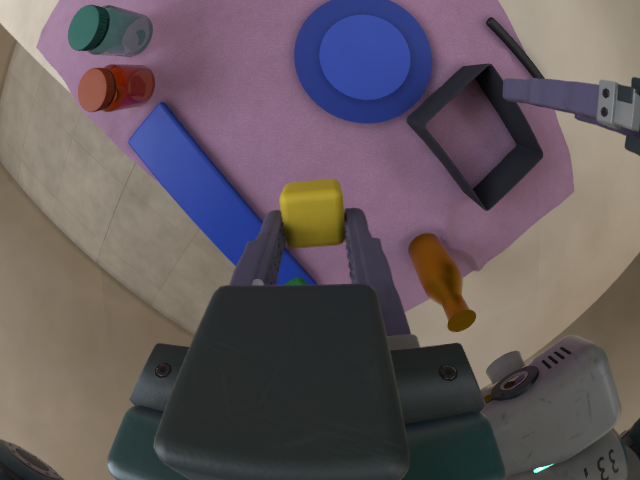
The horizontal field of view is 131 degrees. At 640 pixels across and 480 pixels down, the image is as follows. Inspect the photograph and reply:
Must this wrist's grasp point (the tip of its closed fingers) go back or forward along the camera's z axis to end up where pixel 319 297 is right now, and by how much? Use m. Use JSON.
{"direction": "back", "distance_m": 0.121}

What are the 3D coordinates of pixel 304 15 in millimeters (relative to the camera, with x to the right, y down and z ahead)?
(-20, -295, 285)

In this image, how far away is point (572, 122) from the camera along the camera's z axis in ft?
1.079

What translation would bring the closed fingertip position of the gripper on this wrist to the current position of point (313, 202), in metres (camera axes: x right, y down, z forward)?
(-0.001, -0.008, -0.025)

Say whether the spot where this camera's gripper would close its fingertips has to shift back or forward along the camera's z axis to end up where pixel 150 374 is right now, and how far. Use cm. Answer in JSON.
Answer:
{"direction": "back", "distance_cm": 11.4}

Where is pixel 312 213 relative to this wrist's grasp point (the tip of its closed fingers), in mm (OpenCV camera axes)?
(-1, -3, -22)

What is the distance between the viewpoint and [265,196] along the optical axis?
41.5 cm

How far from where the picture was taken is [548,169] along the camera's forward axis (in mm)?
377

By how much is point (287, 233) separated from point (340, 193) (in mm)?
37

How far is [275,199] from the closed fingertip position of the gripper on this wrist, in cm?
26.3

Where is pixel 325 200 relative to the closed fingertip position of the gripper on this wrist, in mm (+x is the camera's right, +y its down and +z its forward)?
(6, -9, -26)

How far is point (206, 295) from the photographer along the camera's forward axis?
1.461 metres

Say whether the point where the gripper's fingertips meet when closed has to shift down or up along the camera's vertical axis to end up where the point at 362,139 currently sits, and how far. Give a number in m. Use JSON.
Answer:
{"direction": "up", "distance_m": 0.130}

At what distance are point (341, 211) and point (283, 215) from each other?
31mm

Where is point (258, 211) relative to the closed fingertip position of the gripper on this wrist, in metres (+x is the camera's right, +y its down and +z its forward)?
(-0.093, -0.033, 0.259)

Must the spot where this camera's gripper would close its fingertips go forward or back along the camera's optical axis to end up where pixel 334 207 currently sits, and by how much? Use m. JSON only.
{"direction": "back", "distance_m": 0.024}

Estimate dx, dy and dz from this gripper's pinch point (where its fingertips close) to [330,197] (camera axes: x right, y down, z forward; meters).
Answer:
(0.008, -0.011, -0.026)

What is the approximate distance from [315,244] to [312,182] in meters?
0.035

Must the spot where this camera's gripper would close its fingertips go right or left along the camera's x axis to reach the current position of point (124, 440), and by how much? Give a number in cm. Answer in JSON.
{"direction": "left", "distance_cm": 3.8}

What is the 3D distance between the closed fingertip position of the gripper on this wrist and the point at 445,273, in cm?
25.8
